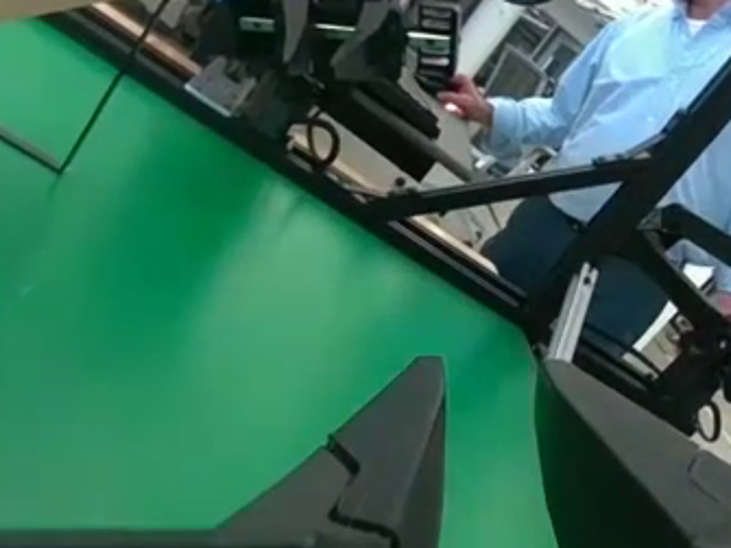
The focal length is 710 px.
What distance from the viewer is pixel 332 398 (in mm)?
422

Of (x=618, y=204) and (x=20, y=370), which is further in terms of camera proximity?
(x=618, y=204)

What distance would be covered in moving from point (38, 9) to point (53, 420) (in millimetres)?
152

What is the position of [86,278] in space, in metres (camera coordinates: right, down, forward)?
(-0.139, 0.002, 0.369)

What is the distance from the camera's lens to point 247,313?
1.438 feet

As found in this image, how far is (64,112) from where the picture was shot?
497 millimetres

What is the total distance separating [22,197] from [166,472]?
0.182 meters

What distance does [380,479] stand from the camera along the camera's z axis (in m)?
0.067

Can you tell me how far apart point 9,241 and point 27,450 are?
0.128 meters

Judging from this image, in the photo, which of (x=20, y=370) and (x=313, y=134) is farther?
(x=313, y=134)

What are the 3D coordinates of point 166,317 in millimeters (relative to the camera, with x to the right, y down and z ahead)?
(-105, 23, 387)

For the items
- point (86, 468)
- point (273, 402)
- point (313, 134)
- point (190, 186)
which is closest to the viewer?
point (86, 468)

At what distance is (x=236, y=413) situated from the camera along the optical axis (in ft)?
1.169

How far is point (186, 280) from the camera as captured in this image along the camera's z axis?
1.401 feet

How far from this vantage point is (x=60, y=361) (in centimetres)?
31.2

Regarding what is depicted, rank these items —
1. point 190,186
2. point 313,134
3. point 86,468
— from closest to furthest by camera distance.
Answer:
point 86,468 → point 190,186 → point 313,134

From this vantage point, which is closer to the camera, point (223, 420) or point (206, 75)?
point (223, 420)

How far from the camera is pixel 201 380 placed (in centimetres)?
36.1

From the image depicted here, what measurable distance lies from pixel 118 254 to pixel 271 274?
0.392 feet

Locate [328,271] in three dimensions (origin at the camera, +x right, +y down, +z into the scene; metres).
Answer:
(-0.028, -0.002, 0.566)

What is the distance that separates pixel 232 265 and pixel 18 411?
21.0 cm

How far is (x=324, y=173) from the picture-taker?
0.692m

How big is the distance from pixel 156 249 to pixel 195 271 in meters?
0.026
